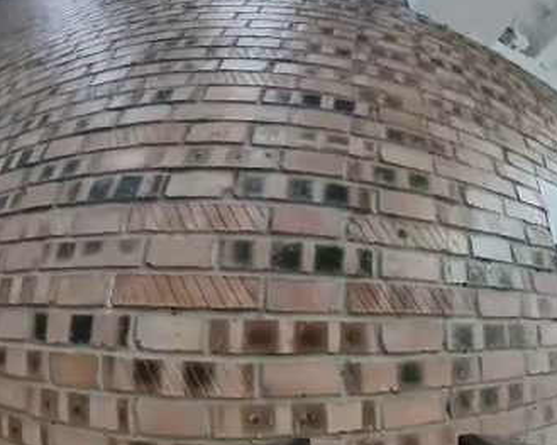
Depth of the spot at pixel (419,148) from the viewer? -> approximately 516 millimeters
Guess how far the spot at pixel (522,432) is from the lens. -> approximately 205 millimeters
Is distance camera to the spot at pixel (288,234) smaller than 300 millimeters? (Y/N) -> N
